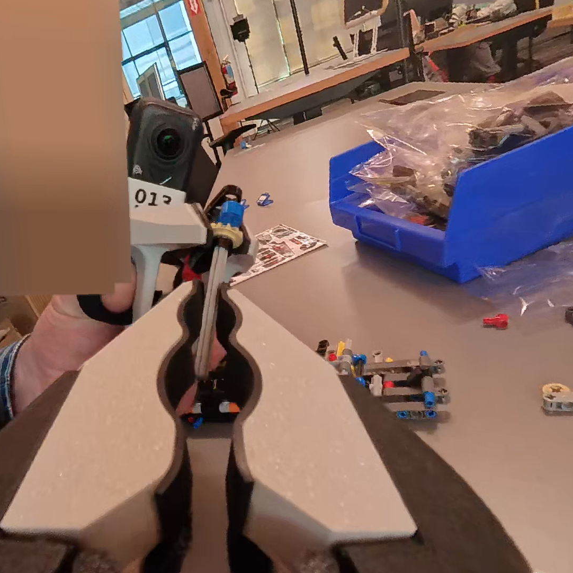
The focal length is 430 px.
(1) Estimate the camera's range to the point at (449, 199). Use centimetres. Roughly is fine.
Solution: I'd estimate 44 cm.
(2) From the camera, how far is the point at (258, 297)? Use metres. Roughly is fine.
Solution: Close to 0.50 m.
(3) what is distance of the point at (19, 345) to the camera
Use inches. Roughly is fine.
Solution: It's about 11 in away.
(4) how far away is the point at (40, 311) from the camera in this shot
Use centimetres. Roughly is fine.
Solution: Approximately 249 cm.
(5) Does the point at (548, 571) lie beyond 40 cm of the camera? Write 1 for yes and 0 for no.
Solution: 0
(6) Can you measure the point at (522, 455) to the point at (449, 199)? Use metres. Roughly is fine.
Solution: Just about 0.26 m.
